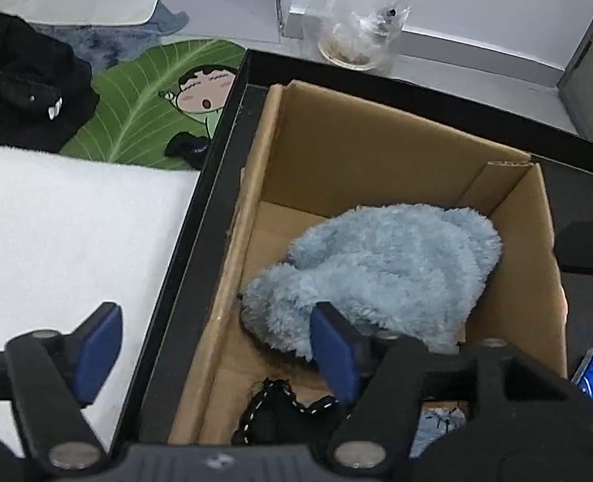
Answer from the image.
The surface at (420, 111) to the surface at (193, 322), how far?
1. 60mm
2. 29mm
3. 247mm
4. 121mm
3. 247mm
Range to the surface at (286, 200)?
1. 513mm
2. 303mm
2. 303mm
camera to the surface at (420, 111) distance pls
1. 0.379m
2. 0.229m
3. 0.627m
1. 0.379m
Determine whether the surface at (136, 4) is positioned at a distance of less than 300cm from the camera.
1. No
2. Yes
2. Yes
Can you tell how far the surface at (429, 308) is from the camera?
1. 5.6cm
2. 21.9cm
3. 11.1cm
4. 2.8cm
2. 21.9cm
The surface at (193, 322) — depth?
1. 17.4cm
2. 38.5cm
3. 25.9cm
3. 25.9cm
